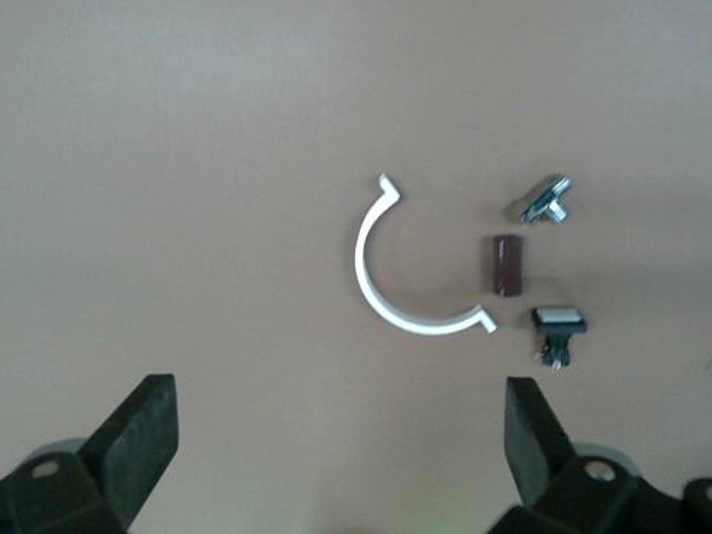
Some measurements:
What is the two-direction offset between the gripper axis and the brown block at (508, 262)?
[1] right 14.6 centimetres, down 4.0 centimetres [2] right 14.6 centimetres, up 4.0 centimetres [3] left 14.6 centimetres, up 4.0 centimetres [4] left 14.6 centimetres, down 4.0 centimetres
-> 1
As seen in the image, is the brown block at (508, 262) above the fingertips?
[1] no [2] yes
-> 2
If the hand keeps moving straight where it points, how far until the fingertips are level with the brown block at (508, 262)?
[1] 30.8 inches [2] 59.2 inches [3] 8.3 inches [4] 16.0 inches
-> 4
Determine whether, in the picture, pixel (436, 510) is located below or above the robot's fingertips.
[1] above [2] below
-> 2
